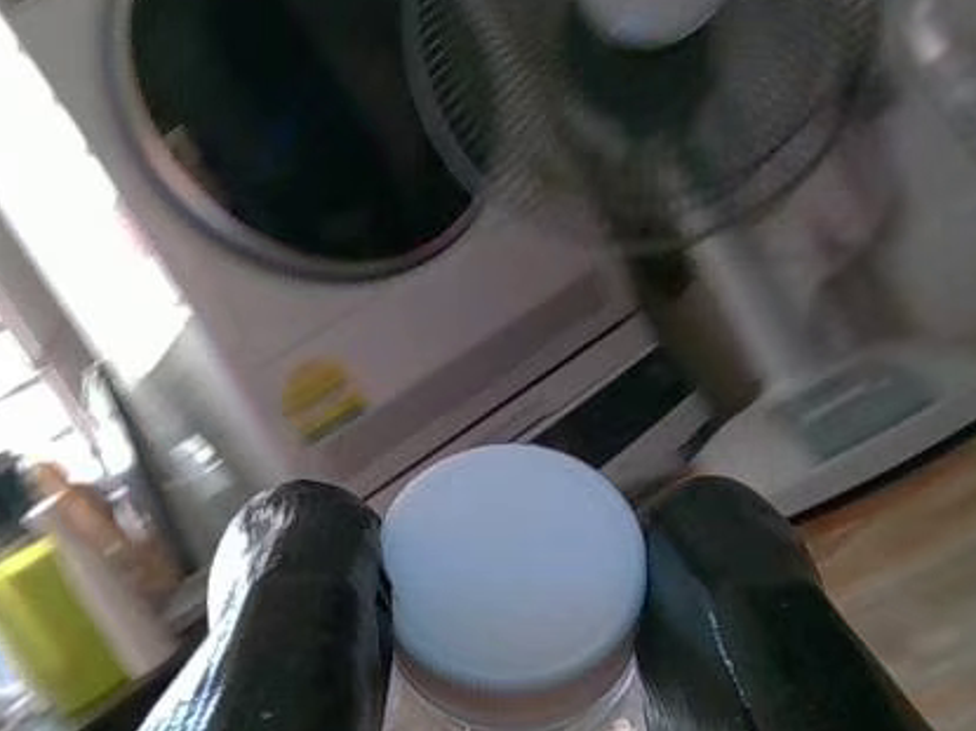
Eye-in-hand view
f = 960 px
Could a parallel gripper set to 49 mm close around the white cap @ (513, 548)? Yes.
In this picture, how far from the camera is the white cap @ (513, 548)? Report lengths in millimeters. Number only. 98
